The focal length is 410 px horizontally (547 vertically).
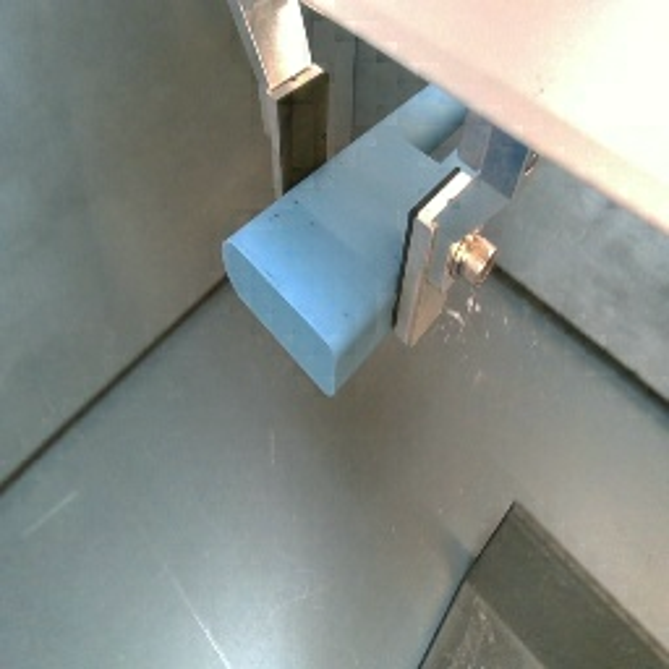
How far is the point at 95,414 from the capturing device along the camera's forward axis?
24.9 cm

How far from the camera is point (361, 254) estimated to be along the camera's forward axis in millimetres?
137

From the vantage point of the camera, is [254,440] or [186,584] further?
[254,440]

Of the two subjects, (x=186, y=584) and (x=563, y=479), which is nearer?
(x=186, y=584)

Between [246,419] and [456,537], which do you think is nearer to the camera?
[456,537]

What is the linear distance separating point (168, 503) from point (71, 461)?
6.3 centimetres

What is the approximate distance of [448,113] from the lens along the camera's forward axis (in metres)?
0.193

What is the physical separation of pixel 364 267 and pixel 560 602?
0.498ft

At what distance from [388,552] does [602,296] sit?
0.603 feet

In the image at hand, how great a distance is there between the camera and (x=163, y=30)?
0.828ft

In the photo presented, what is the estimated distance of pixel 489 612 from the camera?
20.0 cm

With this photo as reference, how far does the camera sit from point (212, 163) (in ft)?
0.905

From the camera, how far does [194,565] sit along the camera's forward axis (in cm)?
21.4

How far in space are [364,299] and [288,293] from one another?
0.077ft

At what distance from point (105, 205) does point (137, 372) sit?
7.9 centimetres

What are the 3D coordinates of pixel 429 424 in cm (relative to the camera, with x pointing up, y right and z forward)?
(-4.0, 6.3, 24.9)

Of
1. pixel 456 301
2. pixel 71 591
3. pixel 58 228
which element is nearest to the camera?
pixel 71 591

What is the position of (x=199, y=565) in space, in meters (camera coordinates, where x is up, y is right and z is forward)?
(-0.090, -0.067, 0.214)

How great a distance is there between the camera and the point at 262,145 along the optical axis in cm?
29.5

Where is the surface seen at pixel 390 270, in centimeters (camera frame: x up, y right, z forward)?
(1.6, 2.1, 13.3)

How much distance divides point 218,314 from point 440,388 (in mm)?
152

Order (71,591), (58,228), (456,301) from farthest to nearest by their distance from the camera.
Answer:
(456,301) → (58,228) → (71,591)

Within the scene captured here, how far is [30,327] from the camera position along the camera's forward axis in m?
0.225
